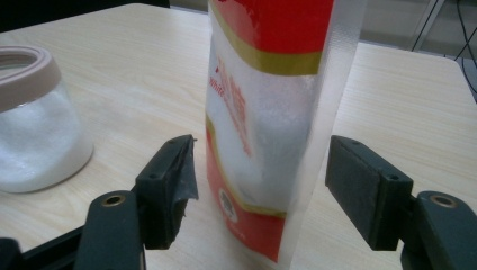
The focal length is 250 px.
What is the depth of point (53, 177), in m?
0.195
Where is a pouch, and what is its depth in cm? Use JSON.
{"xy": [270, 113], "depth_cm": 8.0}
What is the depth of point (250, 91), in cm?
8.2
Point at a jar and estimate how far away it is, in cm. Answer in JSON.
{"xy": [34, 123], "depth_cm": 16.7}
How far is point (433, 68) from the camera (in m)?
0.391
